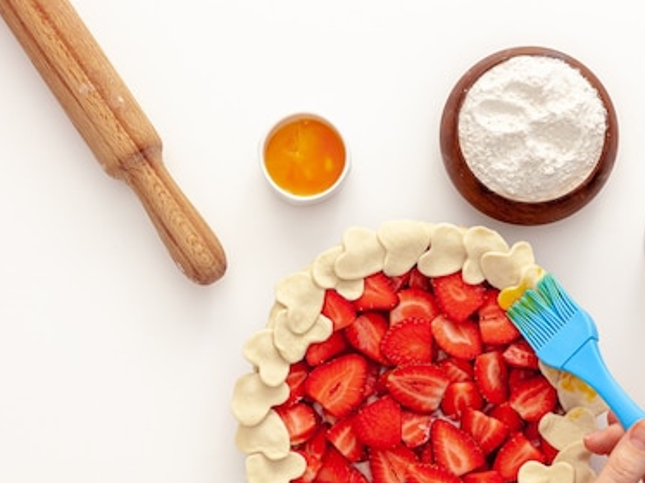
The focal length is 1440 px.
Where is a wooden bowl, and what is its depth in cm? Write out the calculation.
Pixel: (511, 204)
Opposite edges: (442, 116), (602, 185)
Apparent span = sqrt((602 - 442)^2 + (185 - 116)^2) = 174 px
Actual span ≈ 9.7 cm
Depth = focal length * actual span / apparent span = 1440 * 9.7 / 174 = 80.3 cm
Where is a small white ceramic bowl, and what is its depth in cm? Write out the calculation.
Pixel: (304, 157)
Opposite edges: (283, 118), (325, 199)
Apparent span = sqrt((325 - 283)^2 + (199 - 118)^2) = 91 px
Actual span ≈ 5.1 cm
Depth = focal length * actual span / apparent span = 1440 * 5.1 / 91 = 80.7 cm
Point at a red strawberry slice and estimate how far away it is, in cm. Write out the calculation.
Pixel: (338, 383)
Opposite edges: (316, 401), (366, 361)
Apparent span = sqrt((366 - 316)^2 + (401 - 361)^2) = 64 px
Actual span ≈ 3.6 cm
Depth = focal length * actual span / apparent span = 1440 * 3.6 / 64 = 81.0 cm
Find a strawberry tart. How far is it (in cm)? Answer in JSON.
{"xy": [411, 411], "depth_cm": 81.4}
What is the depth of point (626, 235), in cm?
83.3
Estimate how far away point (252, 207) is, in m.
0.829
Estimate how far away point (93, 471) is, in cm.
83.9
